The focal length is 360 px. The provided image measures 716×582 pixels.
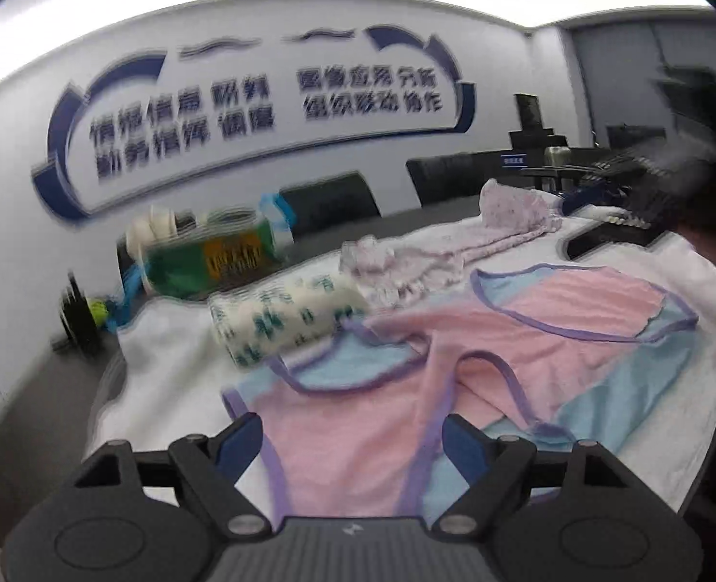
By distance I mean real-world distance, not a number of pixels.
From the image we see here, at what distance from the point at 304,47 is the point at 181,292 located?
2652 mm

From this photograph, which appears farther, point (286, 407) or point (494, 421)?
point (286, 407)

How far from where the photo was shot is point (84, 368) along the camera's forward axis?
0.498 metres

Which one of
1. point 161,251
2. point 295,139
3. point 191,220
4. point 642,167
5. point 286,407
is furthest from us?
point 295,139

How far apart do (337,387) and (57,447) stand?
0.347 metres

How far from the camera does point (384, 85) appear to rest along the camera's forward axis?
2.810 m

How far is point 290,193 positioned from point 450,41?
2719mm

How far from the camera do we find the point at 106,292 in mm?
2146

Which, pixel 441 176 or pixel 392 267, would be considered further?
pixel 441 176

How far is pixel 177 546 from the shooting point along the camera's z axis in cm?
4.3

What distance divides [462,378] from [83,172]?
2.781 m

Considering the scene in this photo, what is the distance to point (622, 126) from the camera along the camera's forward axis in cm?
194.5

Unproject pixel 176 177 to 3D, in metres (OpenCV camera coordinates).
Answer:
(-1.278, -0.847, 2.258)

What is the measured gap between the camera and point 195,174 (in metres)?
2.318

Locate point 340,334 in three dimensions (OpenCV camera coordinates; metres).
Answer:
(-0.018, 0.046, 0.385)

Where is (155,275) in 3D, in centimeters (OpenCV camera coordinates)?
(-43.1, -4.4, 68.6)

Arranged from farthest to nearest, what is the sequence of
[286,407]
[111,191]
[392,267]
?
[111,191] > [392,267] > [286,407]

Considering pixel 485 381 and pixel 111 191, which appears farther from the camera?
pixel 111 191

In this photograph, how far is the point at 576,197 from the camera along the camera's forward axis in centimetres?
24.3

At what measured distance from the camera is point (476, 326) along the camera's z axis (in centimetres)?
34.5

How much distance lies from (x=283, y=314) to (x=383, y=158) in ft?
9.350

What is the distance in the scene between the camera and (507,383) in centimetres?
24.5

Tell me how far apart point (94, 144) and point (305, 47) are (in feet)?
5.805
